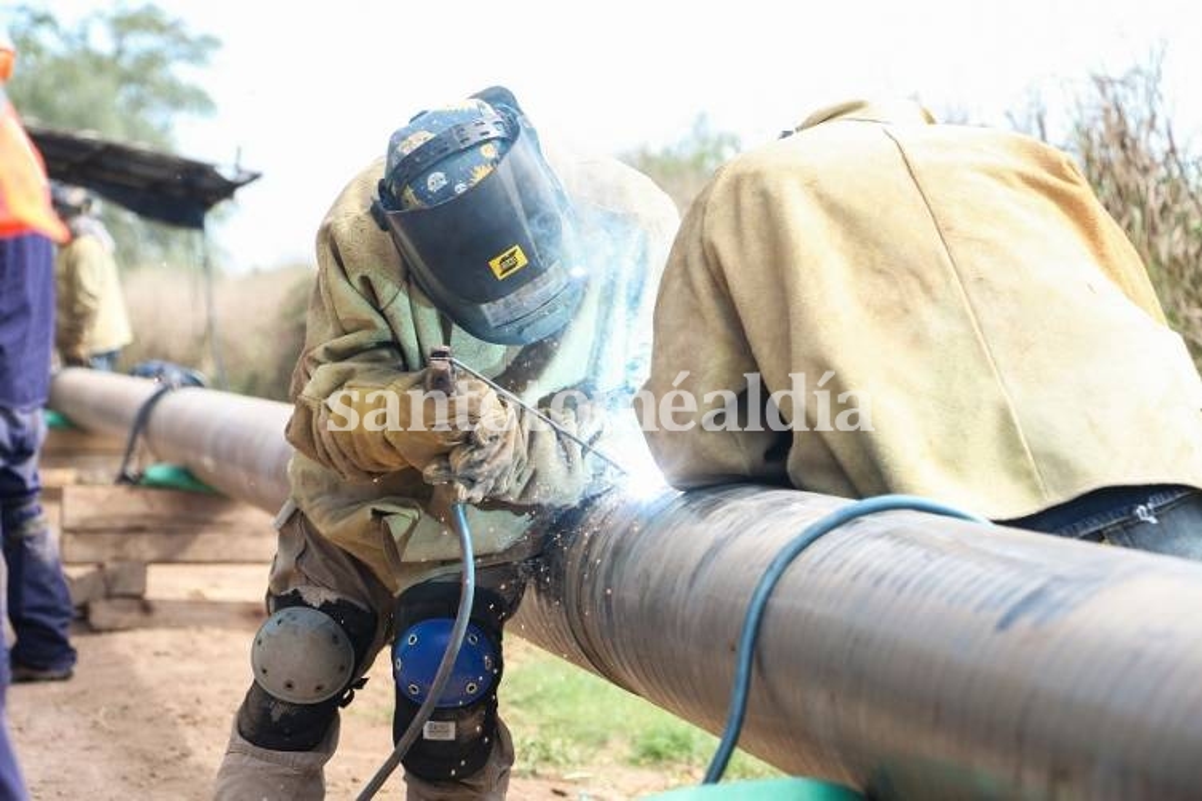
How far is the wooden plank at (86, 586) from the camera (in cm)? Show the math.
Edge pixels: (78, 566), (78, 606)
Physical size: about 18.8 cm
Size in pixels = 606 - 566 = 40 px
Focal length: about 1420 px
Distance from the camera = focal length * physical size / size in pixels = 1420 * 18.8 / 40 = 667.4 cm
